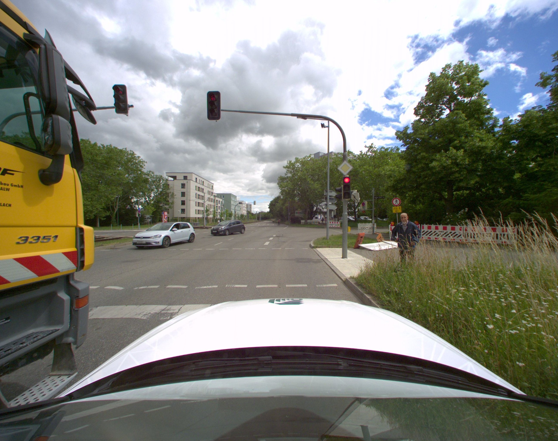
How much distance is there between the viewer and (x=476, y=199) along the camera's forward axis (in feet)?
49.2

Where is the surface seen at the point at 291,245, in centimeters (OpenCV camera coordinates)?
(52, 151, 1237)

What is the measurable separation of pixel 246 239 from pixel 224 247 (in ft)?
13.9

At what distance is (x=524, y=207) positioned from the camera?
12.7 metres

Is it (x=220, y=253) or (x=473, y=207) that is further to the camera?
(x=473, y=207)

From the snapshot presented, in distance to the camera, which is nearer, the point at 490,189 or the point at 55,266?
the point at 55,266

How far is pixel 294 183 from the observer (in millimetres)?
42570

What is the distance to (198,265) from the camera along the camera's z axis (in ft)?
23.6

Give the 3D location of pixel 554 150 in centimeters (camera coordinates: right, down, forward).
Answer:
(1412, -351, 1084)

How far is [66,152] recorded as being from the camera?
4.67 ft

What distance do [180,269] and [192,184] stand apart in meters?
73.6

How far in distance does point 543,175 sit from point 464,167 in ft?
10.7

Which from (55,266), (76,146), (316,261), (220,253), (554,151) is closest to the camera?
(76,146)

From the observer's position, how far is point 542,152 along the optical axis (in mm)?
10726

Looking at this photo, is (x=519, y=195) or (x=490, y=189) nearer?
(x=519, y=195)

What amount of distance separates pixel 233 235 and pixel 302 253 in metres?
12.0

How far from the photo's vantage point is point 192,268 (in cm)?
668

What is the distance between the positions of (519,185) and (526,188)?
0.34 meters

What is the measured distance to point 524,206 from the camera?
12700mm

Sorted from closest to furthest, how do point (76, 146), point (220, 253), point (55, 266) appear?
point (76, 146), point (55, 266), point (220, 253)

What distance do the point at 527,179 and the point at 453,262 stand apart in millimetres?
14656

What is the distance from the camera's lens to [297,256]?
28.7 ft

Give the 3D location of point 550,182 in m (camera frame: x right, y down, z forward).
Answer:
(14.60, -1.98, 11.38)
